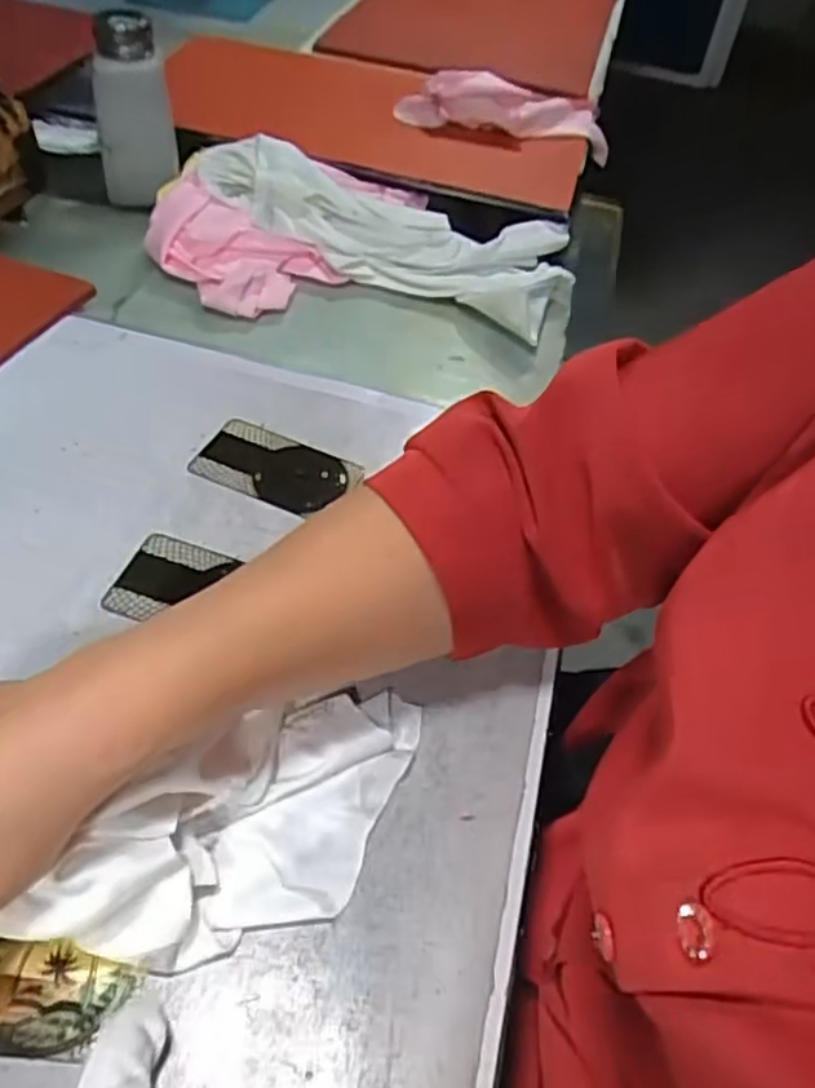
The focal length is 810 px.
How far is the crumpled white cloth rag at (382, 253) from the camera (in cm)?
60.2
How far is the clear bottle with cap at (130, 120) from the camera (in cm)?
58.7
